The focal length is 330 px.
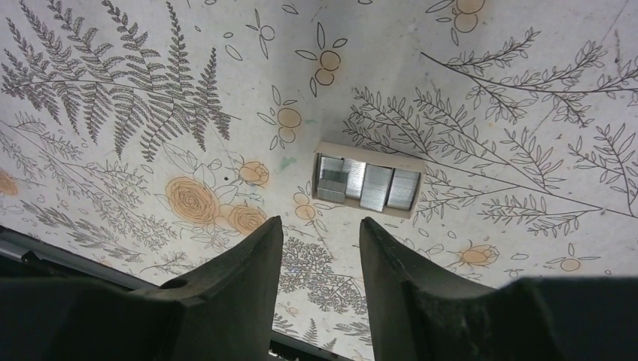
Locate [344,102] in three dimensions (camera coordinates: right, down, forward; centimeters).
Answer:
(1.1, -4.0, 15.9)

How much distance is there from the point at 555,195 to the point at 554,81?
0.190 ft

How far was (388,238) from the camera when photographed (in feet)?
0.374

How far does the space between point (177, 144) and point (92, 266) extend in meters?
0.191

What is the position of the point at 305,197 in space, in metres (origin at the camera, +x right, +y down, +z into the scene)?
(-0.010, 0.008, 0.196)

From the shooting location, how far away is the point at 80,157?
22.3 centimetres

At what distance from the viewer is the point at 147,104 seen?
0.187 metres

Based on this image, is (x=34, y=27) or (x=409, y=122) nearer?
(x=409, y=122)

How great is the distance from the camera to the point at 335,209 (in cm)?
19.5

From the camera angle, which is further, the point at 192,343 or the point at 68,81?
the point at 68,81

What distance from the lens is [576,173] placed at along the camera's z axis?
0.151 meters

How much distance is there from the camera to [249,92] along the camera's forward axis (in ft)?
0.551

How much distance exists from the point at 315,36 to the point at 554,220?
0.494 ft

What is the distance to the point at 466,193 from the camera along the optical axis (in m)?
0.170

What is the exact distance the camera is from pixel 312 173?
7.23 inches

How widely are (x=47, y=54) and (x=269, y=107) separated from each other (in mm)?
135

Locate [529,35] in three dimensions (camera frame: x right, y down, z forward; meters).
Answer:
(0.082, -0.059, 0.127)

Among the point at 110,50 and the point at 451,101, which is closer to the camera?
the point at 451,101

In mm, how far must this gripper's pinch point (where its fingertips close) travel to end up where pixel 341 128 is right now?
51

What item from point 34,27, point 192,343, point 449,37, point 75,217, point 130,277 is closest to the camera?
point 192,343

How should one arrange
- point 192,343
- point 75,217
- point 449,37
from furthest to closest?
point 75,217
point 449,37
point 192,343

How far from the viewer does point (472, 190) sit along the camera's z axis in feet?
0.551

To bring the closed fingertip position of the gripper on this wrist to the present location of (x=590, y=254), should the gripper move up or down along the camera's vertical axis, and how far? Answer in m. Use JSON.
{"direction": "down", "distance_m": 0.019}

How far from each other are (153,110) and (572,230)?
23.8 cm

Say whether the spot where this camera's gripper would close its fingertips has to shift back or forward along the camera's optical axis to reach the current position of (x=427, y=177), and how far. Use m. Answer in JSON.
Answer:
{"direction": "forward", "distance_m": 0.020}

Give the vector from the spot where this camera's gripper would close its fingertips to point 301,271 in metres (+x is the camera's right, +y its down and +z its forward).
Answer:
(-0.014, 0.044, 0.083)

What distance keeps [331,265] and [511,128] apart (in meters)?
0.136
